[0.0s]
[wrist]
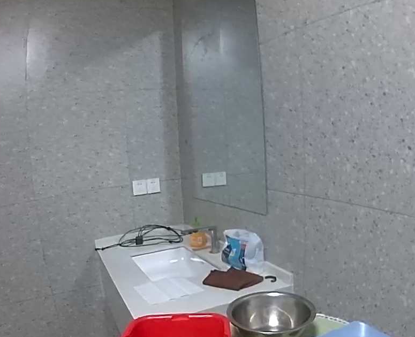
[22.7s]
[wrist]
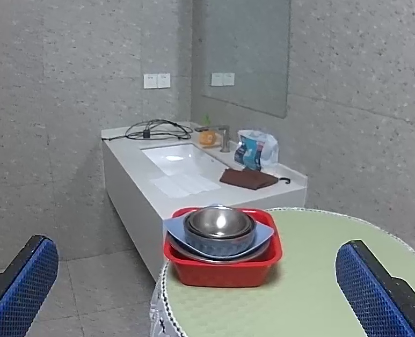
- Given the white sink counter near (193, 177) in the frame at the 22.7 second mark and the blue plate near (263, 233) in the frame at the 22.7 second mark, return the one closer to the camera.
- the blue plate
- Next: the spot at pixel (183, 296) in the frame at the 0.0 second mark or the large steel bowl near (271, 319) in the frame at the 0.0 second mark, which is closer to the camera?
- the large steel bowl near (271, 319) in the frame at the 0.0 second mark
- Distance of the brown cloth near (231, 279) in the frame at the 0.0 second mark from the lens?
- 120.5 cm
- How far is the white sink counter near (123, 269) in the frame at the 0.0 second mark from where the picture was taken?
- 146.6 cm
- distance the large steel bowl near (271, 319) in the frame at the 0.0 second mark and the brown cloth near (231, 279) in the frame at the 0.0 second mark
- 48.6 cm
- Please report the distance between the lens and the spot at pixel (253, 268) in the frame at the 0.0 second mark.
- 127.9 cm
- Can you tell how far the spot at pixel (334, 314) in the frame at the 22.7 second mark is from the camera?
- 54.6 cm
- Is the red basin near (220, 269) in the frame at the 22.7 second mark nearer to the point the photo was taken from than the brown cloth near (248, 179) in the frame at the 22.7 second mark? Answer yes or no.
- yes
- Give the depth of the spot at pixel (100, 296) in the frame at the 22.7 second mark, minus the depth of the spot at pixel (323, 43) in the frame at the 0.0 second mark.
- 79.2 cm
